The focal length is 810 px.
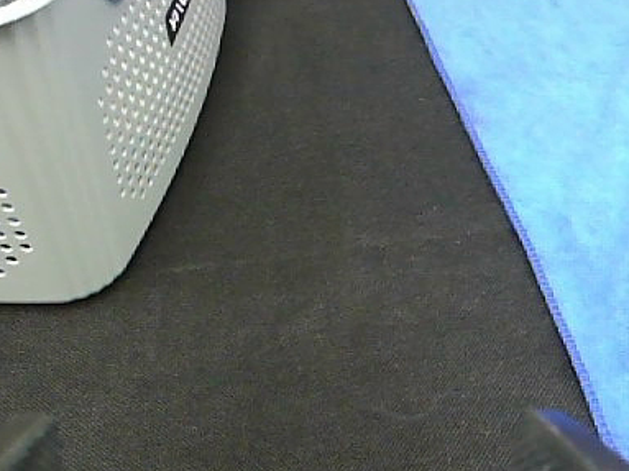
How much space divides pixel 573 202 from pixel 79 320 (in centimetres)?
29.7

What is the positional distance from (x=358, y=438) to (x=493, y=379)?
0.078 meters

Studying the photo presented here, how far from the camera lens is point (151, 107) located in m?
0.441

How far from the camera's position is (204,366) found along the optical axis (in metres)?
0.417

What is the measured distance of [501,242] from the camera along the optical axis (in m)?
0.476

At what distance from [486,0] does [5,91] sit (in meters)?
0.413

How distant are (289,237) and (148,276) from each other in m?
0.085

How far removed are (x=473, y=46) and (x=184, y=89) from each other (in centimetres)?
22.2

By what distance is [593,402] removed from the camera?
1.336ft

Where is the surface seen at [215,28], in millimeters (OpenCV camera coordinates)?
(-68, -142, 560)

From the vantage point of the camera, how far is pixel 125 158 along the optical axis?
16.30 inches

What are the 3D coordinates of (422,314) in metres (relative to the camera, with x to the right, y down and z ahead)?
(0.059, 0.043, 0.441)

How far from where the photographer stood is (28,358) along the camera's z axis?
1.377 ft

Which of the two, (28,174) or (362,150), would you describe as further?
(362,150)

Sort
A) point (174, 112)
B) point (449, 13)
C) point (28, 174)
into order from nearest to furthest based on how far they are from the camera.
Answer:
1. point (28, 174)
2. point (174, 112)
3. point (449, 13)

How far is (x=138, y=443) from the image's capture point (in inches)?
15.25

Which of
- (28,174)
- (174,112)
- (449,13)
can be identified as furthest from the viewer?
(449,13)

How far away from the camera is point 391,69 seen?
58.2 centimetres

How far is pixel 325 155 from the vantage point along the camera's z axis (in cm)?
52.4

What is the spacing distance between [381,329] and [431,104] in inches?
7.52

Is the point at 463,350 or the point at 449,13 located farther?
the point at 449,13

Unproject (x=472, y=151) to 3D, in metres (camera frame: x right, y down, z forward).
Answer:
(0.101, -0.054, 0.526)
